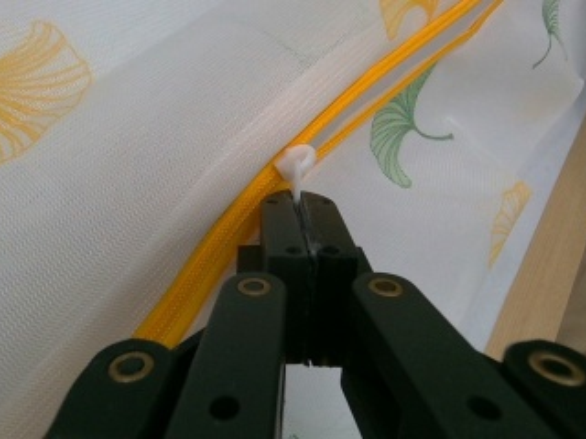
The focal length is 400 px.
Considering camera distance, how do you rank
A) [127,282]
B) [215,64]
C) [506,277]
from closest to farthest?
[127,282]
[215,64]
[506,277]

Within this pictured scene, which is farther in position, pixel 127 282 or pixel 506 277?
pixel 506 277

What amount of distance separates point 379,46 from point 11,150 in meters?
0.150

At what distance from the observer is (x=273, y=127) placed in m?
0.136

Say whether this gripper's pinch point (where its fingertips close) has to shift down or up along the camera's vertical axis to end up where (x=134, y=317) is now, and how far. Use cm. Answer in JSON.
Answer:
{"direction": "down", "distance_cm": 2.3}

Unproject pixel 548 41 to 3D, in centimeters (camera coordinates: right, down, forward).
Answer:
(14.8, -10.4, 24.6)

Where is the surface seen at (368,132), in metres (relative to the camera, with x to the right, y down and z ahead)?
(0.032, -0.037, 0.173)

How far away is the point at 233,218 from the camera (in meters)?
0.120

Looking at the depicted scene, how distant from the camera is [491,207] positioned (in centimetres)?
20.6

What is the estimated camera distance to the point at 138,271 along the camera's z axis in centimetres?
9.8

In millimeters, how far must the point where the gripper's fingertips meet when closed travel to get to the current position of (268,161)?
32

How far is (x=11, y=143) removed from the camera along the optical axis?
10.3 centimetres

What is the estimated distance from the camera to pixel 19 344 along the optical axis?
0.269 feet

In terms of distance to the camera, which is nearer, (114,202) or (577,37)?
(114,202)

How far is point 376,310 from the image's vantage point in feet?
0.227

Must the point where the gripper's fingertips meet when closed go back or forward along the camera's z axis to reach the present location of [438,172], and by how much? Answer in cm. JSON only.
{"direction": "forward", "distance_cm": 7.7}

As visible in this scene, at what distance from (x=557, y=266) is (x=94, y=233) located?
10.54 inches

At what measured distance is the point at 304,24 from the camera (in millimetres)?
159

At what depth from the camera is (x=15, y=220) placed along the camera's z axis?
85 millimetres

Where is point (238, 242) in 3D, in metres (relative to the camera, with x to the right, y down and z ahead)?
(-0.017, 0.007, 0.120)

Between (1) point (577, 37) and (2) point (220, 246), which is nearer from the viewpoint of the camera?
(2) point (220, 246)

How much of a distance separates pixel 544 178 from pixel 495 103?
0.184 feet

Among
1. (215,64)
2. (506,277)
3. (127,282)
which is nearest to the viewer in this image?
(127,282)

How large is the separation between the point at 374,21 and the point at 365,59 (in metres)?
0.020

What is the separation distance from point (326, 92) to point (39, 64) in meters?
0.101

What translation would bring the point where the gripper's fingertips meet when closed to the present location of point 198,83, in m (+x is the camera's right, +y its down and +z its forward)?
(-0.028, -0.044, 0.008)
